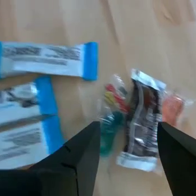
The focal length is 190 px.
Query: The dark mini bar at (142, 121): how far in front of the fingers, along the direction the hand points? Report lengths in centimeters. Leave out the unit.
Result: 2.8
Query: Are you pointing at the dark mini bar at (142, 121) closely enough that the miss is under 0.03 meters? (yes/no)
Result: Yes.
